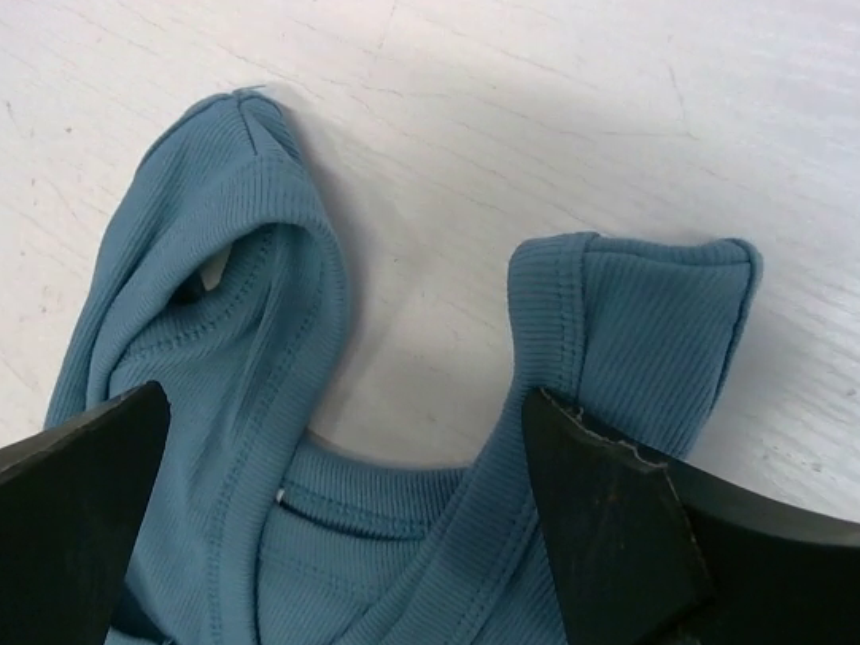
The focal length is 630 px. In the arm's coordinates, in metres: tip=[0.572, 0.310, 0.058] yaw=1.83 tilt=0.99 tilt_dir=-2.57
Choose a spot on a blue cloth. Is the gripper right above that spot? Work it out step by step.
Blue cloth: at (299, 572)
Where the gripper would land: (392, 394)
Gap right in the image ≈ -0.027 m
Gap up in the image ≈ -0.053 m
Image right, in the arm's axes = (cos(yaw), sin(yaw)) = (cos(1.83), sin(1.83)) = (-0.256, 0.967)
Image up, in the arm's axes = (-sin(yaw), cos(yaw)) = (-0.967, -0.256)
Move = gap right × image right + gap up × image up = -0.027 × (-0.256, 0.967) + (-0.053) × (-0.967, -0.256) = (0.058, -0.013) m
Goal = tip + move = (0.572, 0.310) + (0.058, -0.013) = (0.630, 0.297) m
Distance to move = √(0.058² + (-0.013)²) = 0.059 m
Lined up (within 0.02 m)? 0.059 ≥ 0.02, so no
